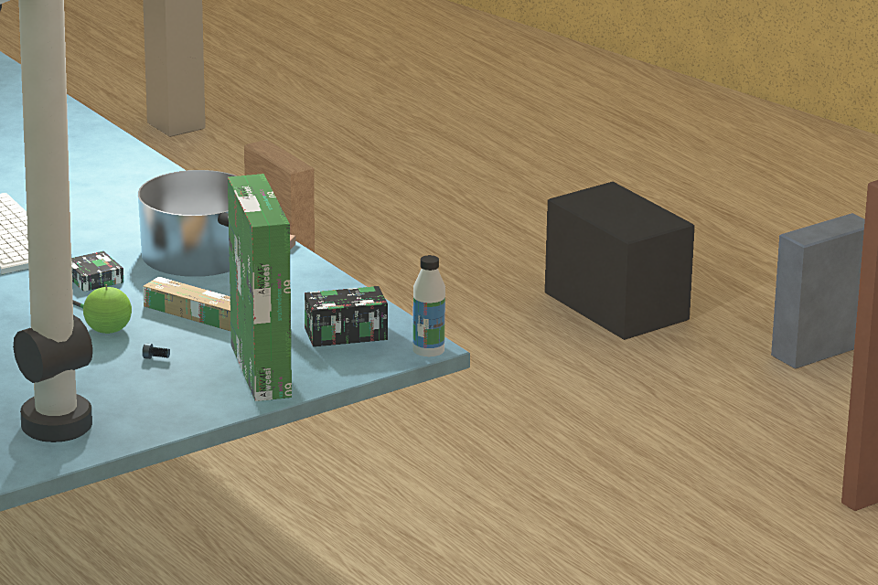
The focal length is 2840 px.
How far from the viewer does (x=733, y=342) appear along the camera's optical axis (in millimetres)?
6421

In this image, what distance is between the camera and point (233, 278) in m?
4.517

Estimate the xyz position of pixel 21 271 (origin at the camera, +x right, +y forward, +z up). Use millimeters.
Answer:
(-714, 4855, 35)

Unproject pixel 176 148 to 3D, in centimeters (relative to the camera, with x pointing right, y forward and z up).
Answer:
(-68.5, 741.6, 37.6)

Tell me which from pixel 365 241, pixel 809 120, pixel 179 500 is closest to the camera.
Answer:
pixel 179 500

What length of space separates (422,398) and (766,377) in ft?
2.518

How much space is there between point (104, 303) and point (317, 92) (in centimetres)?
324.6

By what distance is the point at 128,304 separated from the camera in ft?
15.174

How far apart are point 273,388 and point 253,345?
0.082 meters

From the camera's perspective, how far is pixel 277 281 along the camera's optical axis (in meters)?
4.353

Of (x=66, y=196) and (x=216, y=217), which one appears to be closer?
(x=66, y=196)

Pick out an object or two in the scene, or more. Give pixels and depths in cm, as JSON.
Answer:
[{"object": "pot", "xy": [186, 223], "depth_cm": 480.1}]

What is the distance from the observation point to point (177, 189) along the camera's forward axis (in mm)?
4978

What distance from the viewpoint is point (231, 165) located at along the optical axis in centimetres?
731.5

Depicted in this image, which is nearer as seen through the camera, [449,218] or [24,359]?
[24,359]

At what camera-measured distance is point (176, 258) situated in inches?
190.36

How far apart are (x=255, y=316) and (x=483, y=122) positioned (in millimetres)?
3297

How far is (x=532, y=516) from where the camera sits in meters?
5.693
